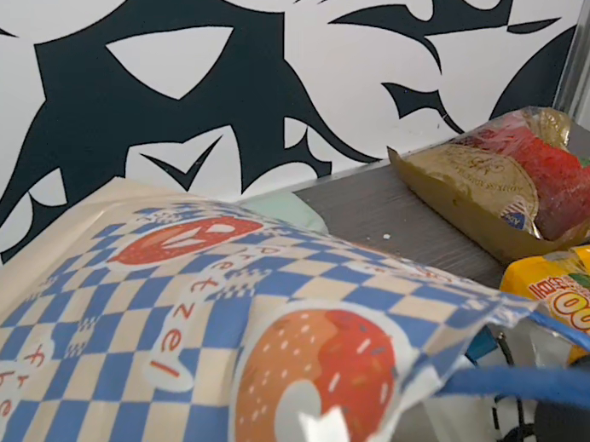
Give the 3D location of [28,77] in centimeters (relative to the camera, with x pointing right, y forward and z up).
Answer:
(-22.1, 48.4, 11.4)

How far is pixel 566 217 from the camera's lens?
533mm

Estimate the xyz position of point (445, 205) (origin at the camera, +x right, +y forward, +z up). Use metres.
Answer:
(0.159, 0.588, 0.016)

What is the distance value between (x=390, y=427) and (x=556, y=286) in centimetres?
38.9

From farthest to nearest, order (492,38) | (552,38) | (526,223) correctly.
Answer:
(552,38) → (492,38) → (526,223)

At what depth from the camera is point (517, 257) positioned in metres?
0.53

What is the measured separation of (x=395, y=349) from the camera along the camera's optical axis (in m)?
0.11

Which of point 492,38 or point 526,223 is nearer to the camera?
point 526,223

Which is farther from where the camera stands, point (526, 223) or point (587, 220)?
point (587, 220)

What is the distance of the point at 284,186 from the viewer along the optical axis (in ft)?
2.21

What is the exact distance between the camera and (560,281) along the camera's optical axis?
17.33 inches

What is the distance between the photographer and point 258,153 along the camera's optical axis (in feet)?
2.08

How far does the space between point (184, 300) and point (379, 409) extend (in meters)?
0.08

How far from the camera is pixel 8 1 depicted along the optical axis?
1.474ft

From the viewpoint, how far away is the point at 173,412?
135mm

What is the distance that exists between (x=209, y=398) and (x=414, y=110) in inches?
25.16

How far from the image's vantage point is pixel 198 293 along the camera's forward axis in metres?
0.16

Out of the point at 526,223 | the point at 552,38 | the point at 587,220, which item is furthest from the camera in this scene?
the point at 552,38

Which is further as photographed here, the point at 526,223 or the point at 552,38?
the point at 552,38

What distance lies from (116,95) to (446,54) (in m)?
0.40

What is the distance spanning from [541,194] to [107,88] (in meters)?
0.41

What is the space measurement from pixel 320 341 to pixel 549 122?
671 mm

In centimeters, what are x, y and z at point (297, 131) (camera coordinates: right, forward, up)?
(0.6, 64.7, 9.7)
